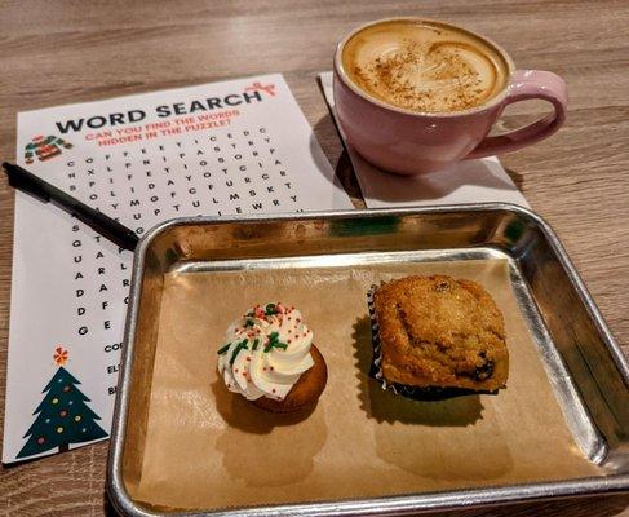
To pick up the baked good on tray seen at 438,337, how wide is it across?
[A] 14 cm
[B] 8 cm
B
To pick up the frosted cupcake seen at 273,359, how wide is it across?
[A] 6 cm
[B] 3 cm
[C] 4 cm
A
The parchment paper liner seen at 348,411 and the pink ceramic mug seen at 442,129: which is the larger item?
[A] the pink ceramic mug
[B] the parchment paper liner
B
